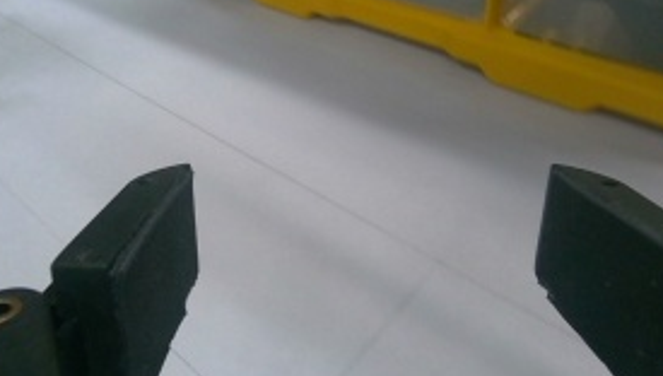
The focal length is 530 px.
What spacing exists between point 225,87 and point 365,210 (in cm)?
13.5

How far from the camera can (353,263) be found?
0.731ft

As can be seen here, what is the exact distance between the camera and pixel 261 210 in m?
0.250

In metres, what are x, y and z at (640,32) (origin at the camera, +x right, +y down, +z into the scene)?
(0.141, -0.071, 0.239)

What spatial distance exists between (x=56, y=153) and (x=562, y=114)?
0.277m

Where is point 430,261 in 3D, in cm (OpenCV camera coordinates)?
(4.1, 3.0, 21.9)

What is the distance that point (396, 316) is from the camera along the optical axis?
0.204m

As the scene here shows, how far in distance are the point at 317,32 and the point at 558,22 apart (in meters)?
0.156

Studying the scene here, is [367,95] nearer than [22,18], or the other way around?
[367,95]

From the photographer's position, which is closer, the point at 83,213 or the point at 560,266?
the point at 560,266

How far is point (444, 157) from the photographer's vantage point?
0.853 ft

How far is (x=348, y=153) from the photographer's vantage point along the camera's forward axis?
269mm

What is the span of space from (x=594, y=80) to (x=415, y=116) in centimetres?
8.7

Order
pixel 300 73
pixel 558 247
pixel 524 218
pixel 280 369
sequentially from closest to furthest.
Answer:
pixel 558 247, pixel 280 369, pixel 524 218, pixel 300 73

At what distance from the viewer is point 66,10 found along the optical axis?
1.373ft

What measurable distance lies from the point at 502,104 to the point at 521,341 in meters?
0.137

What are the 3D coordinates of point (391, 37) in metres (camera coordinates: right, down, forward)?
(0.039, -0.098, 0.339)

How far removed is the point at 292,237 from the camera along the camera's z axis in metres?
0.236

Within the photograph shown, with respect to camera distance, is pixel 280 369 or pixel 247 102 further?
pixel 247 102

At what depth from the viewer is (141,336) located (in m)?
0.075

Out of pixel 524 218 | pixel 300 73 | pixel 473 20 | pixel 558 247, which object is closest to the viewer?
pixel 558 247

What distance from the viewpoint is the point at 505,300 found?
204 millimetres

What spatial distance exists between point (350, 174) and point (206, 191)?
0.073 meters
